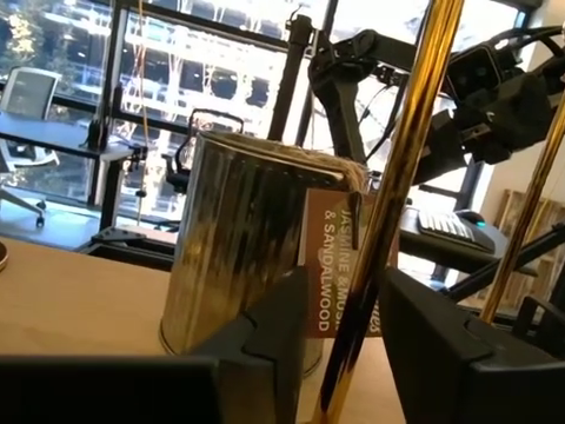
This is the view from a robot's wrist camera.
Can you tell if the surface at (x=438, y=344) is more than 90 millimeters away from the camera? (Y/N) N
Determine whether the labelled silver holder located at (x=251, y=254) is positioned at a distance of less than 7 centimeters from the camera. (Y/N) N
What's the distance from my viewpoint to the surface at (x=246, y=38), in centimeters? 313.9 centimeters
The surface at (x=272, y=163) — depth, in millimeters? 129 millimeters
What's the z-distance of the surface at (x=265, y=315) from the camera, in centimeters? 7.4 centimeters
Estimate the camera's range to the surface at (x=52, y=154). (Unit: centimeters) 294.9 centimeters
